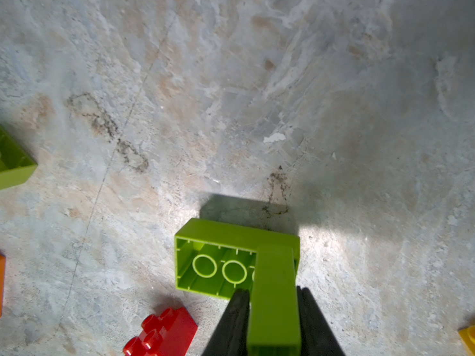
Q: Exercise: find the lateral displacement from the fingertips to the lime green plastic brick seen at (x=217, y=247).
A: 0.028 meters left
Q: How far does the TCP still need to travel forward to reach the level of the lime green plastic brick seen at (x=217, y=247)?
A: About 0.026 meters
Q: In the gripper's frame of reference, is the lime green plastic brick seen at (x=217, y=247) up or down from the jaws' axis, and how much?
A: 0.004 meters up
